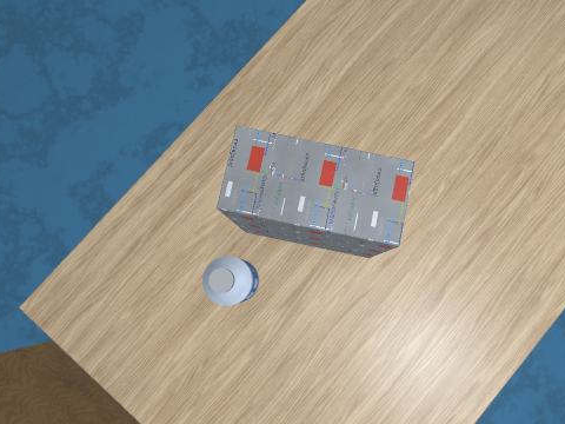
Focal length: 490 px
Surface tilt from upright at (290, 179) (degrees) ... 90°
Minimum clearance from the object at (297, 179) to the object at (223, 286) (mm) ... 42 millimetres
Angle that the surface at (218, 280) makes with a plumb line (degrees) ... 90°
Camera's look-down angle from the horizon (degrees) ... 81°
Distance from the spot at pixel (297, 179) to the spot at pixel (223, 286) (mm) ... 176 millimetres
